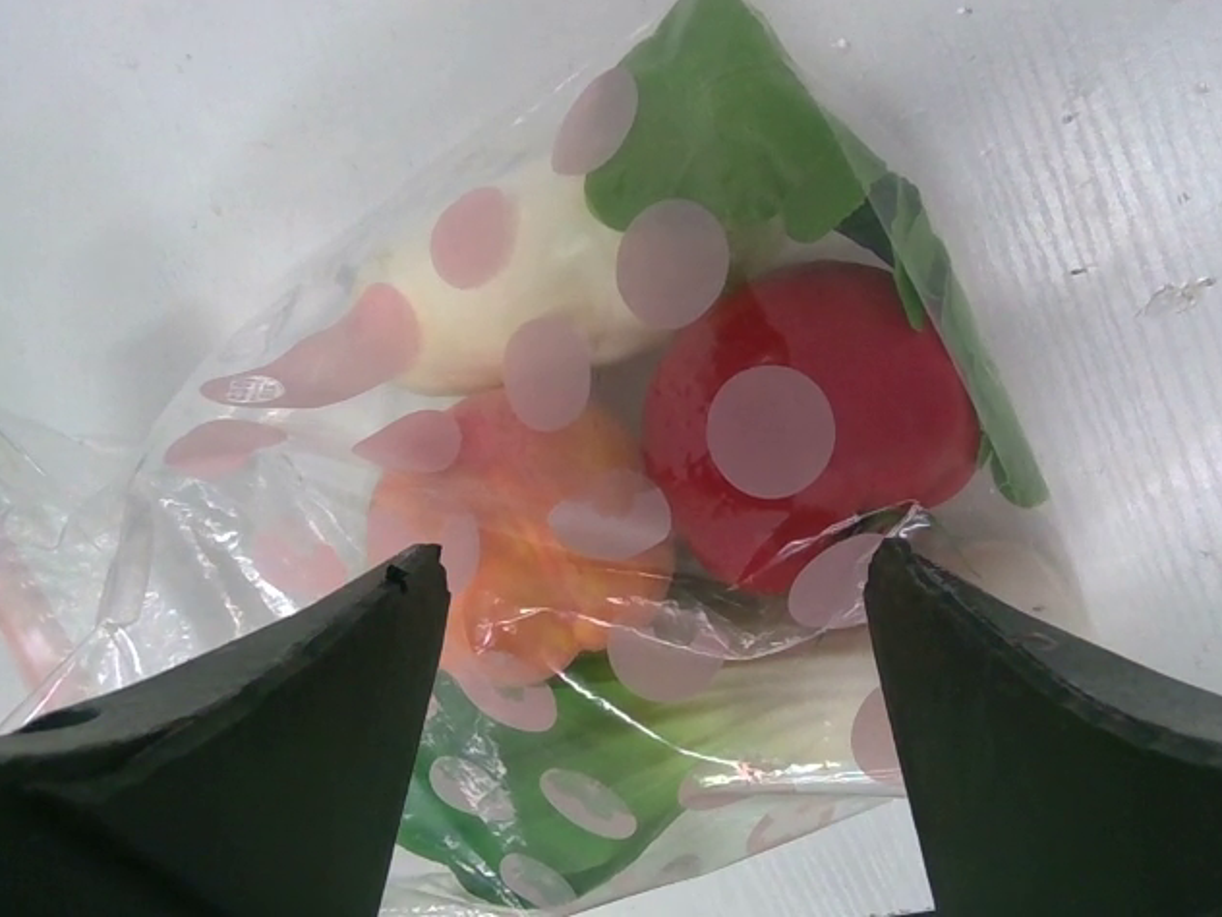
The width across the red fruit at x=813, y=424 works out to 66 millimetres.
